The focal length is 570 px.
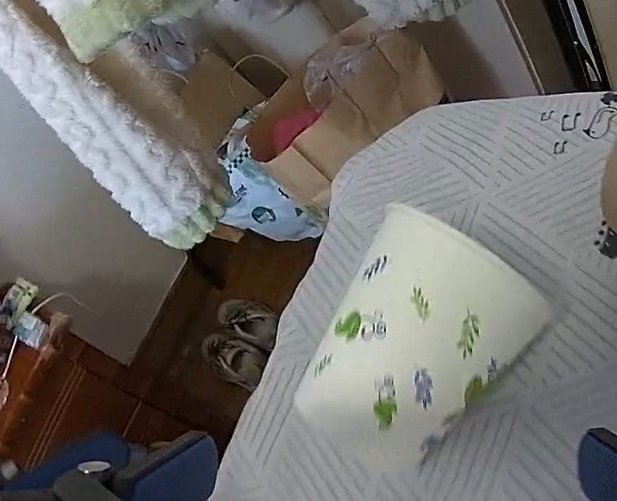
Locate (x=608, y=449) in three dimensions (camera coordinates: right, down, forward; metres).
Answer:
(0.062, 0.041, 0.103)

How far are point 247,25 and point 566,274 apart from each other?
1.078 metres

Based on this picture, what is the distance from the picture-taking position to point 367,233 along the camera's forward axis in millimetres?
289

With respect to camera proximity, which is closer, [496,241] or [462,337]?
[462,337]

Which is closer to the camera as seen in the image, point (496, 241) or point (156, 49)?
point (496, 241)

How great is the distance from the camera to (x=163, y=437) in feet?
3.352

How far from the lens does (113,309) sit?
135.3 centimetres

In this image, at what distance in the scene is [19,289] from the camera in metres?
1.001

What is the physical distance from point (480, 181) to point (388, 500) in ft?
0.503

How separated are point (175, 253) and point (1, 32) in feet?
3.056

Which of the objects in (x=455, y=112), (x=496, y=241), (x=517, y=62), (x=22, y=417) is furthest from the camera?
(x=517, y=62)

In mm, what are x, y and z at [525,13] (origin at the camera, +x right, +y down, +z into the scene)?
(375, -440, 933)

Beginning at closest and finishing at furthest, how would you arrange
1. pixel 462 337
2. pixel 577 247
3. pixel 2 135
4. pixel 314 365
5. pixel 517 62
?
1. pixel 462 337
2. pixel 314 365
3. pixel 577 247
4. pixel 517 62
5. pixel 2 135

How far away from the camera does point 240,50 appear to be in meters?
1.281

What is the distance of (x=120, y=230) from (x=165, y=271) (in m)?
0.176

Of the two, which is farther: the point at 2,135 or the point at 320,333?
the point at 2,135

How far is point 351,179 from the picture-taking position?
1.053 ft

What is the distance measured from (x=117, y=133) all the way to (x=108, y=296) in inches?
28.38

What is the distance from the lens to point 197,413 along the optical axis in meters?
1.103

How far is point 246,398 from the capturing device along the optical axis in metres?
1.199

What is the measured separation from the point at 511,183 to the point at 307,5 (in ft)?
3.145

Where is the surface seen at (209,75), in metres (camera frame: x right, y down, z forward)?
(-0.221, -0.382, 1.213)

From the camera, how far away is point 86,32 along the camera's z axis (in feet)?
1.428
